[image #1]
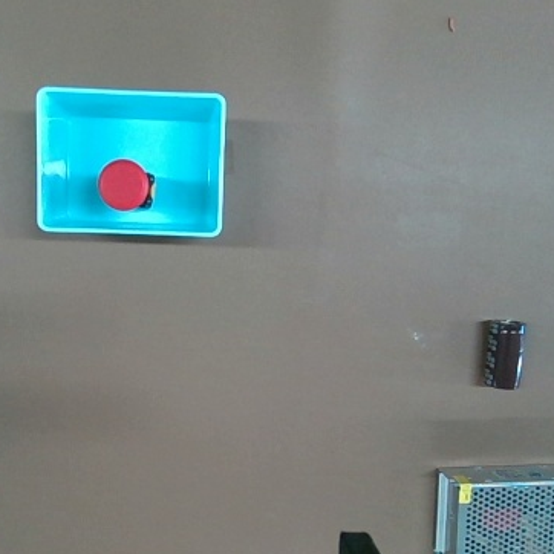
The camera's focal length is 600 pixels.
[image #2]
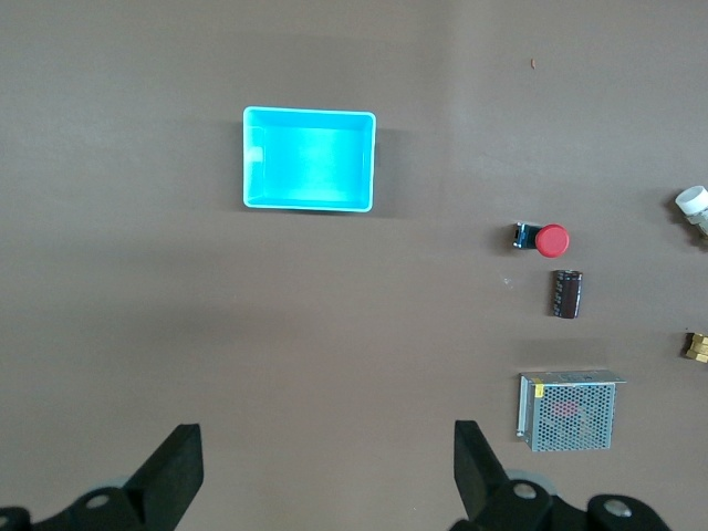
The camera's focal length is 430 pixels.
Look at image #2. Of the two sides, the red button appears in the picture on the right.
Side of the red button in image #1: left.
